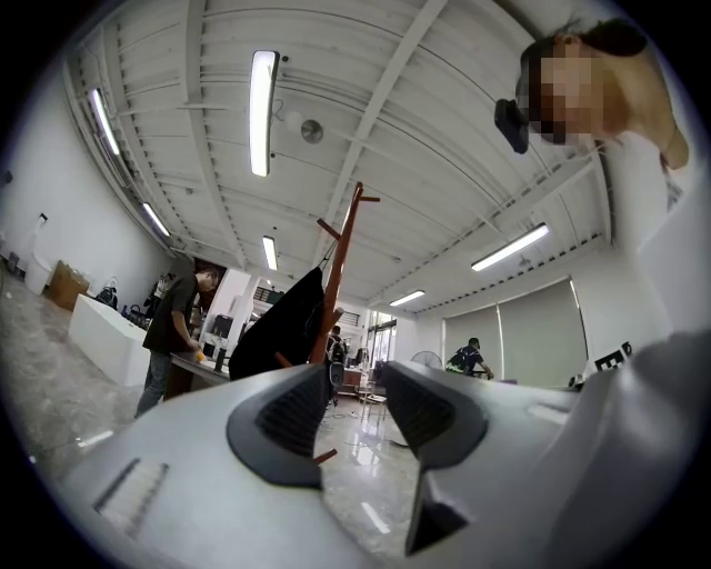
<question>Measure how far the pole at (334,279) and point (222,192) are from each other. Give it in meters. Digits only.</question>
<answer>2.98</answer>
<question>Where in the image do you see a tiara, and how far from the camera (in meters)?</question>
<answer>Tiara not found</answer>
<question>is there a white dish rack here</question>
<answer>Nope</answer>
